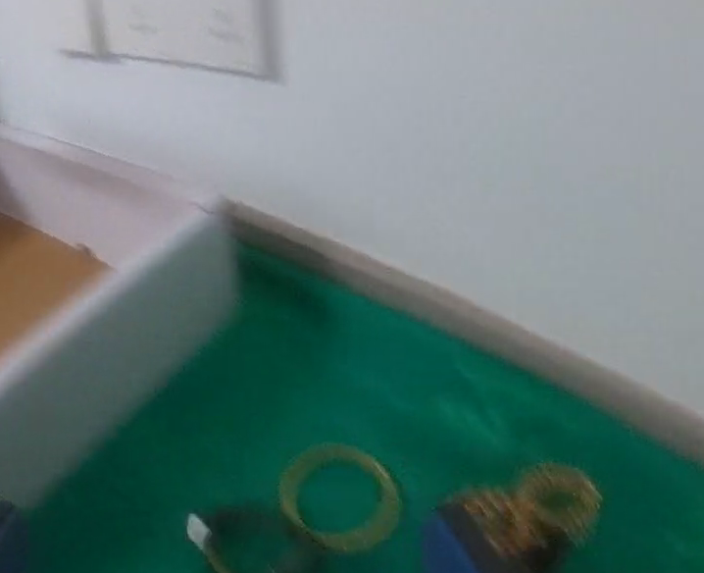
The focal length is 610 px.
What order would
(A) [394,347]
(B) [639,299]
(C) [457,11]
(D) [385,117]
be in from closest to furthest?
(C) [457,11], (B) [639,299], (D) [385,117], (A) [394,347]

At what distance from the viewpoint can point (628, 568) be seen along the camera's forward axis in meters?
0.31

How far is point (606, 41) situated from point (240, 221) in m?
0.30

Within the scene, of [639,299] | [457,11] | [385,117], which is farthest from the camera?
[385,117]

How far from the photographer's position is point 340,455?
35.7cm

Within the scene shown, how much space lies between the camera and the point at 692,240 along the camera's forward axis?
0.30 m

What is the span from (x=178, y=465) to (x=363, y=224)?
20.3 cm

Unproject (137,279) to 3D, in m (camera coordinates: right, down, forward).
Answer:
(-0.122, -0.005, 0.329)

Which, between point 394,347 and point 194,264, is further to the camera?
point 394,347

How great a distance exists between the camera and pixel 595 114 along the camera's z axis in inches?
11.53

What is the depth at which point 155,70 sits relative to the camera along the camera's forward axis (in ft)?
1.43

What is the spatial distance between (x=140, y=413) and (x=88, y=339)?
0.269 feet

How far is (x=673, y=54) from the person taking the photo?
0.25m

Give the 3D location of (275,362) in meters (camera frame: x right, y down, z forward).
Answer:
(-0.053, 0.052, 0.411)

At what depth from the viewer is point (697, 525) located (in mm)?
319

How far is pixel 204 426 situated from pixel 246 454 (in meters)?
0.04

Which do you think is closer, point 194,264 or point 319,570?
point 319,570

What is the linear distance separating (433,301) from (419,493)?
12.9 centimetres

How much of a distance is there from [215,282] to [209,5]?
0.629 ft

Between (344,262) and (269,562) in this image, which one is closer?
(269,562)

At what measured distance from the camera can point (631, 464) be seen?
1.133 feet

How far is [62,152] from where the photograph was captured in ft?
1.43

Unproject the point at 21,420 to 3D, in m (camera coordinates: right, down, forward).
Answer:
(-0.173, 0.070, 0.278)
